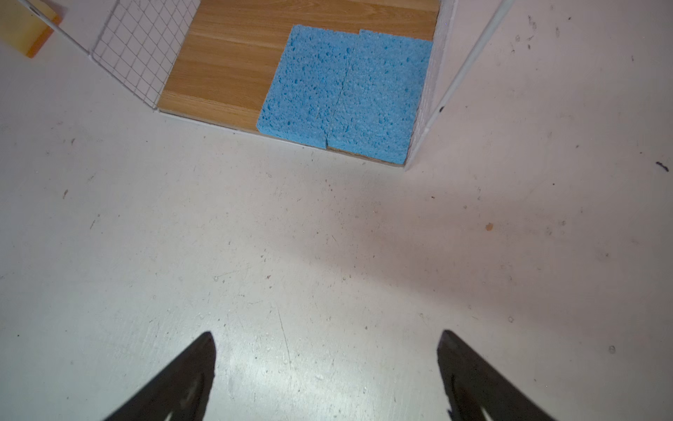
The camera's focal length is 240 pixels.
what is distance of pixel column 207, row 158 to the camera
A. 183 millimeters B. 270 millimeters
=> B
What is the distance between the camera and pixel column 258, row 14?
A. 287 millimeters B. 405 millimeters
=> A
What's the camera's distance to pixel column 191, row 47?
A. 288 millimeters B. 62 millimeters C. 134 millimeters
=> A
